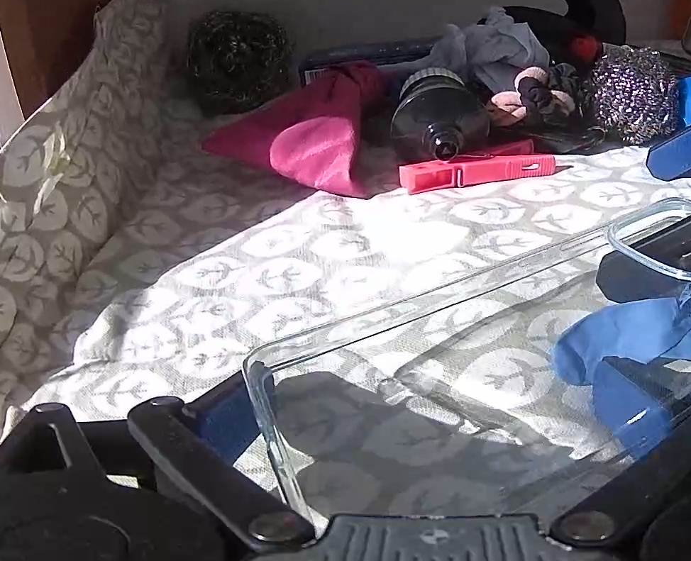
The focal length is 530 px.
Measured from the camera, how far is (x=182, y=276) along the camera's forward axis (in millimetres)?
192

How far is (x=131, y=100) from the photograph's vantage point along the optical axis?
238 mm

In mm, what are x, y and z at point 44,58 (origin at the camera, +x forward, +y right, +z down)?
(179, -128, -85)

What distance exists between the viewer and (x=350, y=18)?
355 millimetres

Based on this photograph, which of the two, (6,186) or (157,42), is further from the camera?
(157,42)

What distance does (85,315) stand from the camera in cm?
17.7

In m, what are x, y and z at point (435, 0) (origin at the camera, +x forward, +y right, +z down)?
(0.356, 0.061, -0.209)

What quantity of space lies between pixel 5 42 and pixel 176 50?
15.8 centimetres

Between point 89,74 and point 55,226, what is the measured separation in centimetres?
6.7

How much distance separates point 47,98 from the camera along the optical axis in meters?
0.184

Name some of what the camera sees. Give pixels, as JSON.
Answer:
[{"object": "counter", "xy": [250, 258]}, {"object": "clear rectangular plastic tray", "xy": [477, 357]}]

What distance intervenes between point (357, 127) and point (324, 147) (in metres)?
0.020

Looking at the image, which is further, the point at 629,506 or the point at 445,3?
the point at 445,3

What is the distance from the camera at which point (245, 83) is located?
32.5cm

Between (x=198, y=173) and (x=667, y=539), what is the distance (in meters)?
0.243

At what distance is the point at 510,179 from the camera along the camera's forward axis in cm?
21.2

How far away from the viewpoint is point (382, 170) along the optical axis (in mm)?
228
